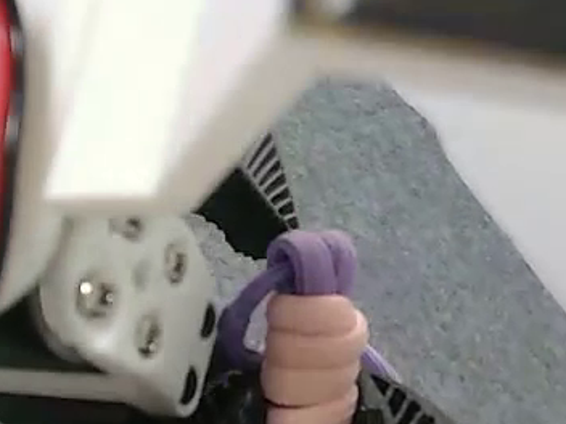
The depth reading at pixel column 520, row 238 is fifty centimetres.
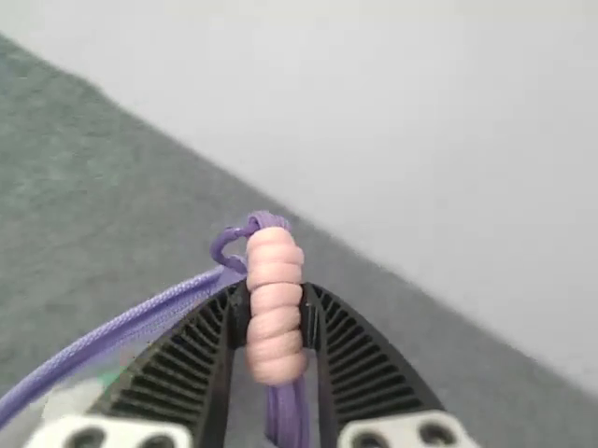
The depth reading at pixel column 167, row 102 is forty-five centimetres.
